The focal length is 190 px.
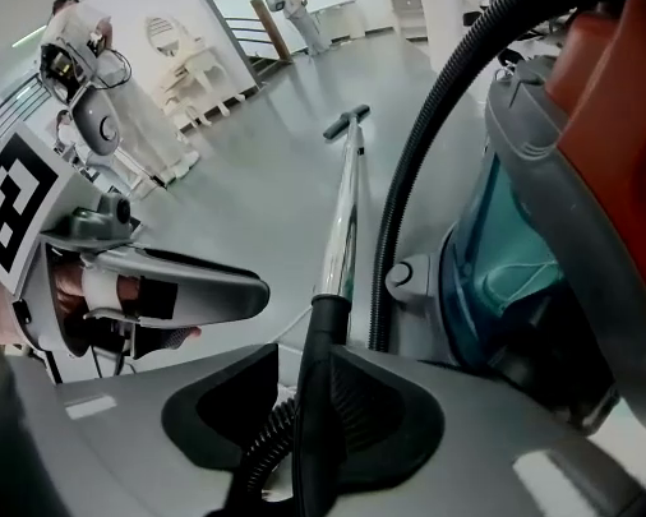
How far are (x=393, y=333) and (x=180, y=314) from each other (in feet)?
1.150

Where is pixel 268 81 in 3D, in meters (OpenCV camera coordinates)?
(-0.724, -2.541, 2.068)

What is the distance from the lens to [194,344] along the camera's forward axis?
477 mm

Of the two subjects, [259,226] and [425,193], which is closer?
[425,193]

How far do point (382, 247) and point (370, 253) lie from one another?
3.69 inches

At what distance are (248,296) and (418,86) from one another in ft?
4.097

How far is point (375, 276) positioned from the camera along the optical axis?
0.353m

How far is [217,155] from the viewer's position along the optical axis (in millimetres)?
1135

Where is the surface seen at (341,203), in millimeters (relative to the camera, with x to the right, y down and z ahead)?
(26, -74, 254)

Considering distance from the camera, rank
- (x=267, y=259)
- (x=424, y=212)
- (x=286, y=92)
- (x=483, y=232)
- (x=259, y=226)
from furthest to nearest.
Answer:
1. (x=286, y=92)
2. (x=259, y=226)
3. (x=267, y=259)
4. (x=424, y=212)
5. (x=483, y=232)

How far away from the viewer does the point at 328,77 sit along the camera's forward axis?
1.279 metres

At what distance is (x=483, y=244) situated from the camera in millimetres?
174

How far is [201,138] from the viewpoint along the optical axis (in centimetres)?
164.7

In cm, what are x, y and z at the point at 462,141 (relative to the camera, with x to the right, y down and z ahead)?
(45.5, -36.4, 48.9)

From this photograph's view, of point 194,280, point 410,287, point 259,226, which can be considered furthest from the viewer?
point 259,226

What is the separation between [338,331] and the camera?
14.3 centimetres

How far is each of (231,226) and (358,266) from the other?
0.501 meters

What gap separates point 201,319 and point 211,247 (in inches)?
26.33

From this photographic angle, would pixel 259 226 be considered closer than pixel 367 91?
Yes

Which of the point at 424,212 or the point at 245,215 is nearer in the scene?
the point at 424,212

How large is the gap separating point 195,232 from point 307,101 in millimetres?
1122

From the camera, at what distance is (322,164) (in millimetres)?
661

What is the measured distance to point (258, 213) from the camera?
25.50 inches
